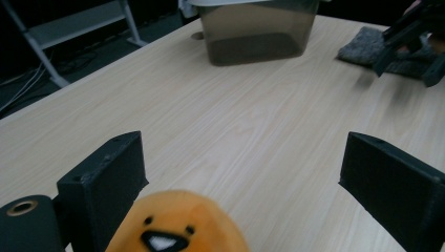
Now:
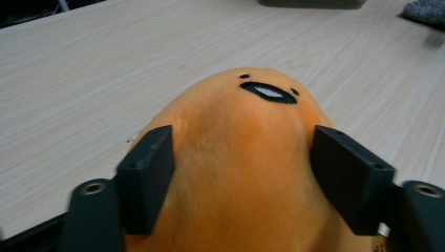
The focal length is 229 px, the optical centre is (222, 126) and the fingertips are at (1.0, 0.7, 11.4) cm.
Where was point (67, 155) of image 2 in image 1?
out of view
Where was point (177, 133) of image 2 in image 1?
out of view
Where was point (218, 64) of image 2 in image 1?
[171, 142]
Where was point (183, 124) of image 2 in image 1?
out of view
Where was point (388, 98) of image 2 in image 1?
[322, 154]
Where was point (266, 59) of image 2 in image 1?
[214, 129]
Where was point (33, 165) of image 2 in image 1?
out of view
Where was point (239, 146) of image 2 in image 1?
out of view
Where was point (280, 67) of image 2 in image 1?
[226, 136]
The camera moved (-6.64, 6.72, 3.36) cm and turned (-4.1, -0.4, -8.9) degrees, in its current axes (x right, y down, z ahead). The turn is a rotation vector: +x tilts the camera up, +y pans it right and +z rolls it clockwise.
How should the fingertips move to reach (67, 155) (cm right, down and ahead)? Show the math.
Match in image 1: out of view, so can't triangulate
Depth by eye ≈ 20.1 cm
Right of the camera ≈ -13.8 cm
Down from the camera ≈ 2.6 cm
Offset = (right, down, depth) - fingertips = (-13.8, 2.6, 20.1) - (1.0, 0.7, 11.4) = (-14.8, 1.9, 8.7) cm
Would closing now pinch that exact spot? no
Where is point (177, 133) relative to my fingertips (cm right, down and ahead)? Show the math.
Match in image 1: out of view, so can't triangulate
Depth by eye ≈ 10.2 cm
Right of the camera = (x - centre x) · depth / focal length = (177 - 222) · 10.2 / 229 = -2.0 cm
Down from the camera = (y - centre y) · depth / focal length = (133 - 126) · 10.2 / 229 = 0.3 cm
Offset = (right, down, depth) - fingertips = (-2.0, 0.3, 10.2) - (1.0, 0.7, 11.4) = (-3.0, -0.4, -1.2) cm
Would closing now pinch that exact spot? maybe
